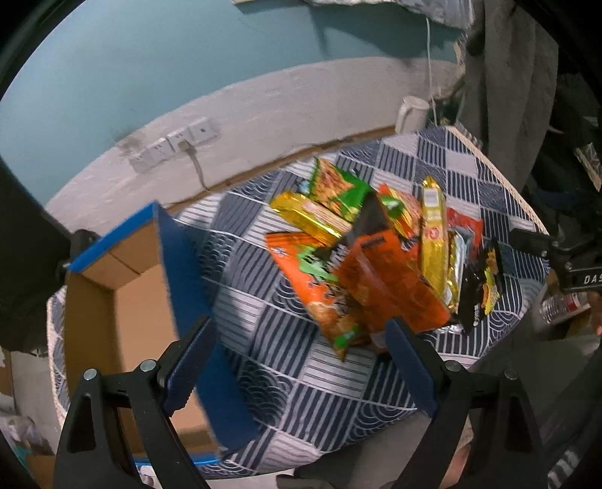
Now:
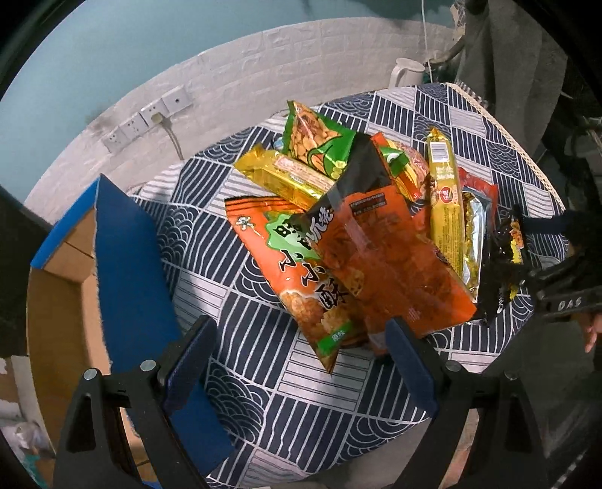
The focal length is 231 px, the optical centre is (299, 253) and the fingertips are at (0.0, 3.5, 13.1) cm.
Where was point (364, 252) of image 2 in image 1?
[369, 276]
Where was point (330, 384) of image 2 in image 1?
[341, 377]
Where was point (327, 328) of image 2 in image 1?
[342, 329]
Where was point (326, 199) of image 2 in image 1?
[344, 239]
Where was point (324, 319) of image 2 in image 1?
[340, 322]
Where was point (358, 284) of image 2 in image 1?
[364, 297]
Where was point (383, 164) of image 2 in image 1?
[384, 215]
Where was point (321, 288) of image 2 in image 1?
[337, 301]
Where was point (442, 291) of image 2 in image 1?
[424, 304]
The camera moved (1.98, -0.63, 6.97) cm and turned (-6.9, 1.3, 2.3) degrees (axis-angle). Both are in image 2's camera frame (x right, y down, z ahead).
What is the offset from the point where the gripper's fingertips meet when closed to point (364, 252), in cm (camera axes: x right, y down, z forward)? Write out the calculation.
Match in image 1: (369, 276)
Lens distortion: small
Without the rotation = (369, 276) rotated by (6.9, -1.3, -2.3) degrees = (363, 245)
Parallax in y = 245 − 252 = -7 px, too small to triangulate
Depth ≈ 13.5 cm
Right of the camera = (x − centre x) × depth / focal length = (364 − 299) × 13.5 / 231 = 3.8 cm
Down from the camera = (y − centre y) × depth / focal length = (252 − 253) × 13.5 / 231 = -0.1 cm
Offset = (right, down, depth) − fingertips = (3.8, -0.1, 13.5) − (0.0, 3.5, 13.1) = (3.8, -3.6, 0.4) cm
If I closed now, would that point be between the fingertips? no
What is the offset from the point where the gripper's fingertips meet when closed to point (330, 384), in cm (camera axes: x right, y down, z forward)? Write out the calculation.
Match in image 1: (341, 377)
Lens distortion: large, but it has little effect on this depth
Without the rotation = (341, 377) rotated by (6.9, -1.3, -2.3) degrees = (338, 341)
Parallax in y = 341 − 384 = -43 px
Pixels from centre = 341 − 253 = 88 px
Depth = (focal length × move down − pixels from centre × move ahead) / parallax = (231 × (-0.63) − 88 × 6.97) / (-43) = (-145.53 − 613.36) / (-43) = -758.89 / (-43) = 17.6 cm
Right of the camera ≈ 2.7 cm
Down from the camera ≈ 11.3 cm
Offset = (right, down, depth) − fingertips = (2.7, 11.3, 17.6) − (0.0, 3.5, 13.1) = (2.7, 7.8, 4.5) cm
If I closed now, would that point be between the fingertips? no
